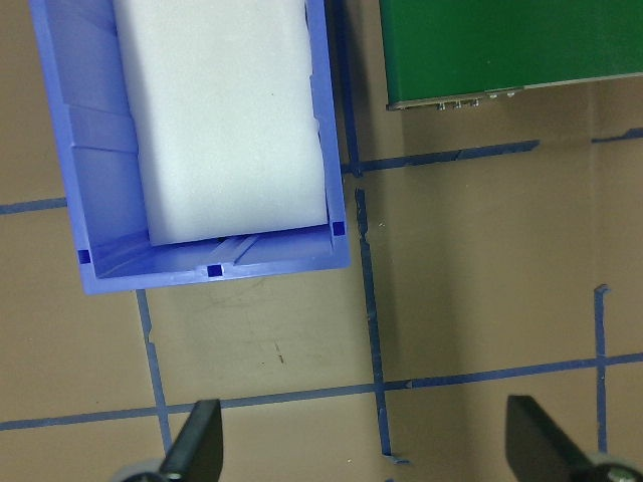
Operator: Tell me the distance from the viewpoint to point (33, 410). Use inches.
Robot: 19.9
Operator: Say whether point (343, 261) sits closer to the lens than point (19, 370) does.
Robot: yes
Operator: Point (431, 126) — depth? Use inches.
Robot: 17.8
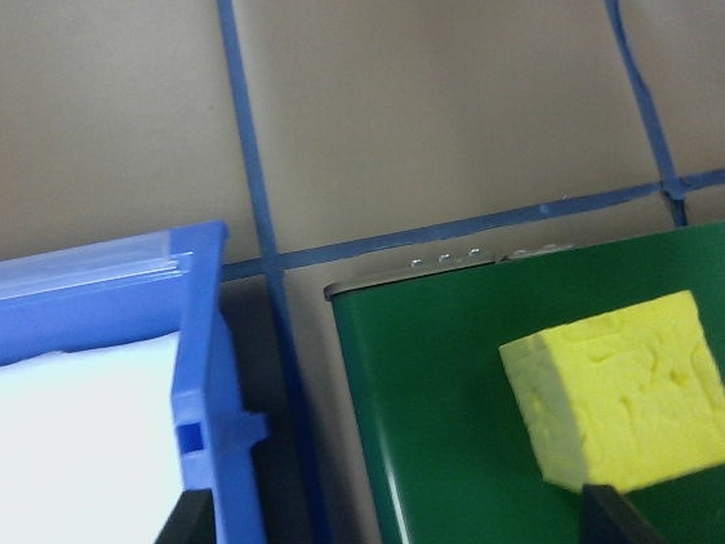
Operator: Tell me the distance from the viewpoint to point (637, 195). Use inches.
Robot: 14.0
Operator: Say whether point (13, 384) sits closer to the lens than point (614, 50) does.
Robot: yes
Operator: Point (210, 280) — depth? Use inches.
Robot: 10.1
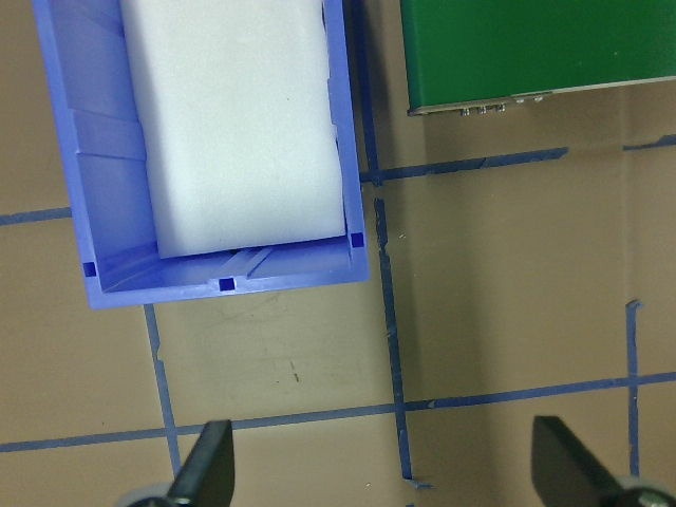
Operator: Tell me the distance from the viewpoint to point (57, 182). Use inches.
Robot: 18.3
Operator: Point (608, 223) — depth? Use inches.
Robot: 18.2
